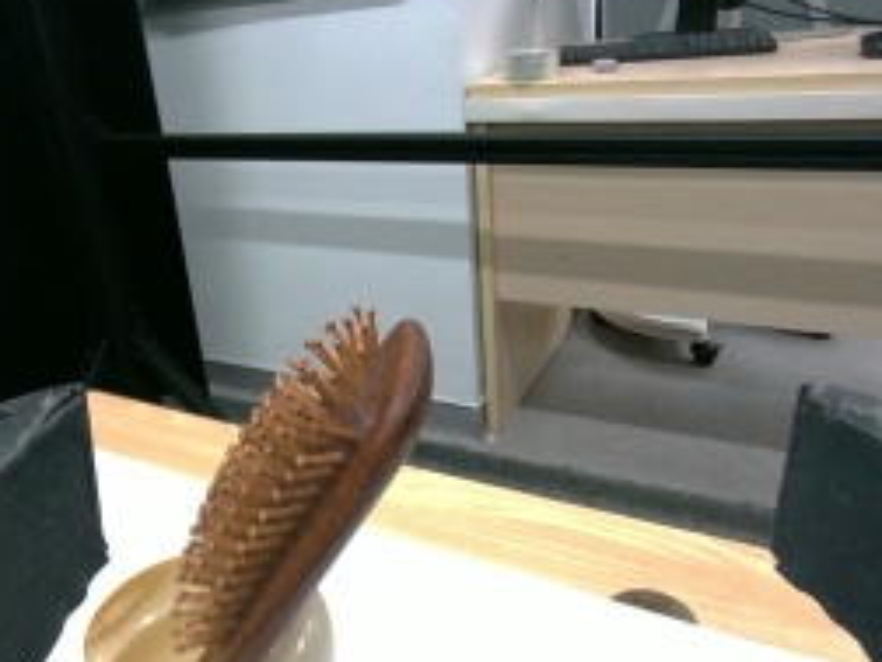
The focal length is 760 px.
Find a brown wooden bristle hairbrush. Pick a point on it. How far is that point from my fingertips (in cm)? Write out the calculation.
Where the fingertips would meet: pixel (425, 425), depth ~ 11.2 cm
Brown wooden bristle hairbrush: pixel (327, 436), depth ~ 20.4 cm
Forward = object depth - fingertip depth = 20.4 - 11.2 = 9.2 cm
Right of the fingertips ~ -1.9 cm
Down from the fingertips ~ 1.0 cm
Straight-line distance = sqrt(forward**2 + right**2 + down**2) = sqrt(9.2**2 + (-1.9)**2 + 1.0**2) = 9.4 cm
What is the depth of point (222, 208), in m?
1.72
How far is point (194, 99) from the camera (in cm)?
161.4
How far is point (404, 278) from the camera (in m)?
1.57
